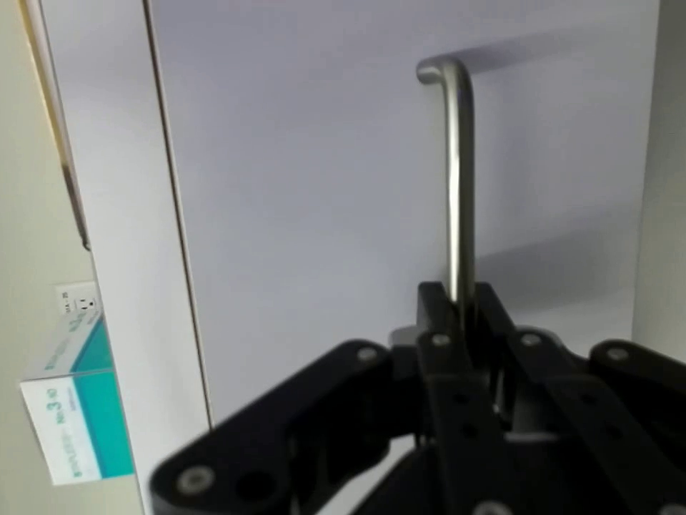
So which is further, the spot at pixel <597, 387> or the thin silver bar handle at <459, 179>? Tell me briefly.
the thin silver bar handle at <459, 179>
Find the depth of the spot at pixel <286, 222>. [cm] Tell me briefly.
Depth: 18.2 centimeters.
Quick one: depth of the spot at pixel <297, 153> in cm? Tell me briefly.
About 17.7 centimeters.
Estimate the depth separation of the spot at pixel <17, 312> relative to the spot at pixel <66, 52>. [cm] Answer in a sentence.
I'd say 62.4 centimeters.
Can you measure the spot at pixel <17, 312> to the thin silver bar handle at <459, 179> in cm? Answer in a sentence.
It comes to 87.0 centimeters.
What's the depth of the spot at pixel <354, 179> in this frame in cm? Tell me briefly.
Looks like 18.1 centimeters.
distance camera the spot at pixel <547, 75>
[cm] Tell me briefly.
17.5 centimeters or so.
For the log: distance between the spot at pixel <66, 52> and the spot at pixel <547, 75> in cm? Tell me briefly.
Around 18.0 centimeters.
